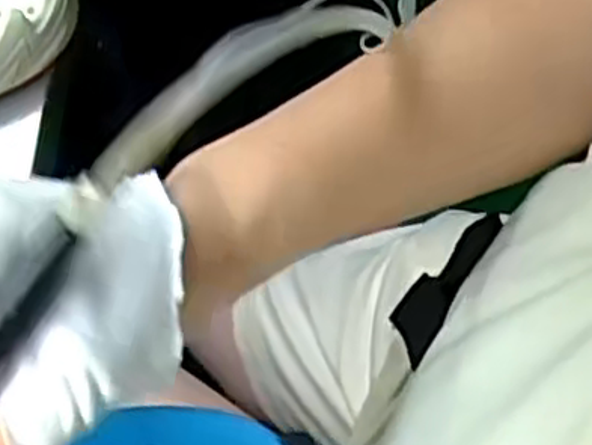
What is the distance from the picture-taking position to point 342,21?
0.292 meters

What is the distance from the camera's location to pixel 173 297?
266 mm

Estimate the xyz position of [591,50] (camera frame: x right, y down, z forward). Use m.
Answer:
(0.097, -0.057, 0.330)

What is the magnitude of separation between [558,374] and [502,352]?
2.7cm

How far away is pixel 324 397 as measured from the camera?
2.159ft

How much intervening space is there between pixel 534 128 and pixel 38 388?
0.189m

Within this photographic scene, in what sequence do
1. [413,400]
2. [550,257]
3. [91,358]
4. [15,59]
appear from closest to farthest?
1. [91,358]
2. [550,257]
3. [413,400]
4. [15,59]

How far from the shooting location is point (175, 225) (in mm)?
273

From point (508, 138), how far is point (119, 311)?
0.500 feet

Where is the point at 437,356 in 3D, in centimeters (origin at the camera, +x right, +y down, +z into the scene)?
(4.4, 4.2, 31.9)

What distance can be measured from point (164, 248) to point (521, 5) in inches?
5.83

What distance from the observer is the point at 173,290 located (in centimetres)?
26.6

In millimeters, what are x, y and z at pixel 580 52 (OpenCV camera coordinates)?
(93, -56, 328)

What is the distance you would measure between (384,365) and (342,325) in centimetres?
9.5

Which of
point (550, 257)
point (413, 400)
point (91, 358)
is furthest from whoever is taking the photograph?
point (413, 400)

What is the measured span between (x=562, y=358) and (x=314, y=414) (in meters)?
0.430

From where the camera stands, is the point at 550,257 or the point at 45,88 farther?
the point at 45,88

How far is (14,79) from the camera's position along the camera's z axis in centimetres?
57.0

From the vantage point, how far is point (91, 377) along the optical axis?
0.251 meters

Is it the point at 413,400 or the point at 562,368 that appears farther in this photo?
the point at 413,400

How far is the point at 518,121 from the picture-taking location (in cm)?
33.6

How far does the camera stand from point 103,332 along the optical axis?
25.7 centimetres

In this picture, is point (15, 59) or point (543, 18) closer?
point (543, 18)
